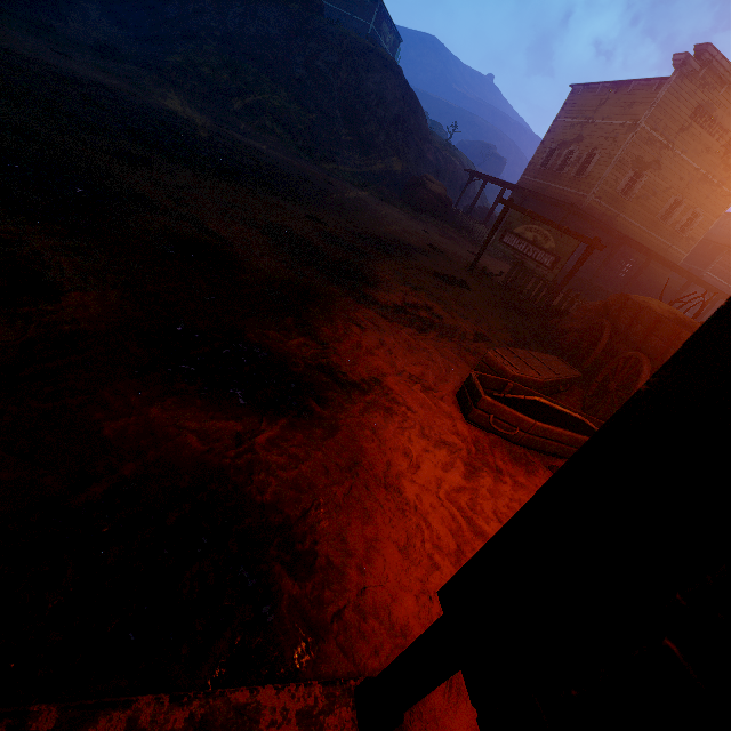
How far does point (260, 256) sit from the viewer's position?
5.27 meters

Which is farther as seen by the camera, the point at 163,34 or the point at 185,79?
the point at 163,34

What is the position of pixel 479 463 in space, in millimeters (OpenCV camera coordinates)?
(1031, 886, 3314)

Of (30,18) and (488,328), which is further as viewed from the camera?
(30,18)

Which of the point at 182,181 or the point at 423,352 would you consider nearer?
the point at 423,352

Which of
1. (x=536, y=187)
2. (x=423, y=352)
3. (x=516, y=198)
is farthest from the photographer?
(x=516, y=198)

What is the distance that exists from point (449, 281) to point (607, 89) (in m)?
24.7

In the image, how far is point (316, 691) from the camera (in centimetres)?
139

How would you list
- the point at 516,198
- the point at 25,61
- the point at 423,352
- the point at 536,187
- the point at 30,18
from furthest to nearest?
the point at 516,198, the point at 536,187, the point at 30,18, the point at 25,61, the point at 423,352

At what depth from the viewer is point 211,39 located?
893 inches

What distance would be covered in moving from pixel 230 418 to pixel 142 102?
15.0 m

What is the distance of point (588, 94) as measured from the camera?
2419 cm

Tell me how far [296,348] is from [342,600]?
2.27 meters

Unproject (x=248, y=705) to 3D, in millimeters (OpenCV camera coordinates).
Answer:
(-410, 1190, 1280)

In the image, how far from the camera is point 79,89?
961cm

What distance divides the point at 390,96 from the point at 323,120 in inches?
311

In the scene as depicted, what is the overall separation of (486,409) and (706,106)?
93.2 ft

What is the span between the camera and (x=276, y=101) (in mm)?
20734

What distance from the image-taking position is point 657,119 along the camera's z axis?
66.3 ft

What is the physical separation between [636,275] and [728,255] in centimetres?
1525

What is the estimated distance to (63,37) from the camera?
1788 cm

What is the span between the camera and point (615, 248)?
1988 centimetres

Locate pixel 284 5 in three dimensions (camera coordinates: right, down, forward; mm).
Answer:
(-5763, -25788, 26156)
